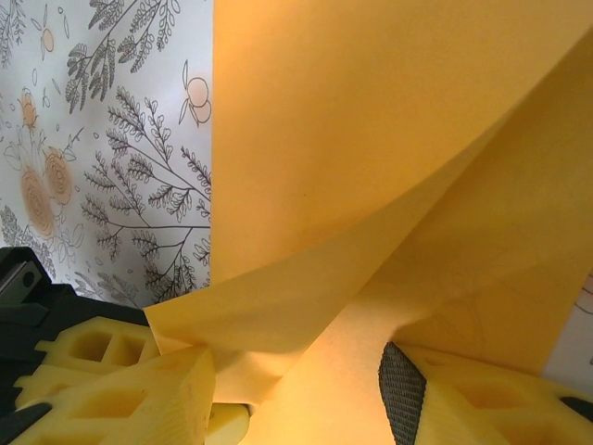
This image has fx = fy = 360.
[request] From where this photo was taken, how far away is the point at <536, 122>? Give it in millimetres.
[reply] 60mm, roughly.
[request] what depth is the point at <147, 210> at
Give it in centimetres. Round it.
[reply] The depth is 14cm.
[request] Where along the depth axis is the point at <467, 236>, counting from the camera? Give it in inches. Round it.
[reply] I'd say 3in.
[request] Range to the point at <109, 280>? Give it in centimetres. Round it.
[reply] I'd estimate 18cm.
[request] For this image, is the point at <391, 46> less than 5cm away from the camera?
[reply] no
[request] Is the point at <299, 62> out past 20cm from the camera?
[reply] no
